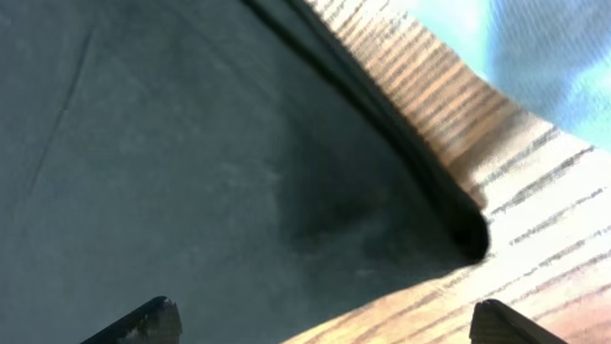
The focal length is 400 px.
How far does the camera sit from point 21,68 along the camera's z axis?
0.494ft

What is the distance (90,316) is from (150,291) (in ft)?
0.20

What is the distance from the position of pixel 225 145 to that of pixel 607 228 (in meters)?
0.12

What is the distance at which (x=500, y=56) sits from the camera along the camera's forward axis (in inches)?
2.94

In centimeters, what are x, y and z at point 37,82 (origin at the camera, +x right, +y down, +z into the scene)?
(-9.9, -3.3, 15.2)

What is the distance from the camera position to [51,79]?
14.9 cm

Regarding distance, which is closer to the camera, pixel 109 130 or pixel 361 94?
pixel 361 94

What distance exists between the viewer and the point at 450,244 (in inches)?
5.03

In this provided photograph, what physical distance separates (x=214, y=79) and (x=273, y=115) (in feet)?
0.07

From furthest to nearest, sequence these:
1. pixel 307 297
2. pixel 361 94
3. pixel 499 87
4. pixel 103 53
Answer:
pixel 307 297, pixel 103 53, pixel 361 94, pixel 499 87

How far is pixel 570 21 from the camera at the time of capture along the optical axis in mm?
66

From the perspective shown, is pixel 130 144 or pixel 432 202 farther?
pixel 130 144

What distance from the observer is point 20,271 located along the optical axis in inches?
9.13

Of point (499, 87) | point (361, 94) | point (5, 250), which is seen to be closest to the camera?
point (499, 87)

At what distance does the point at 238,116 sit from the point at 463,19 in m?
0.08

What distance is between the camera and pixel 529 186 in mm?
110

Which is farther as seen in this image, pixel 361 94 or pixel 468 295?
pixel 468 295

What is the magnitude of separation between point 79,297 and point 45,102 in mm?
121

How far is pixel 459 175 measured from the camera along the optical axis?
11.6cm

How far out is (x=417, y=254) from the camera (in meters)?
0.14

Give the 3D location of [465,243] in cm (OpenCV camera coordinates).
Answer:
(5.1, 2.3, 12.6)

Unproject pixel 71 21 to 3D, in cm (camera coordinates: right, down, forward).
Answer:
(-7.6, -4.9, 13.3)

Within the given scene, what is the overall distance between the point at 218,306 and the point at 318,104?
11.6 cm
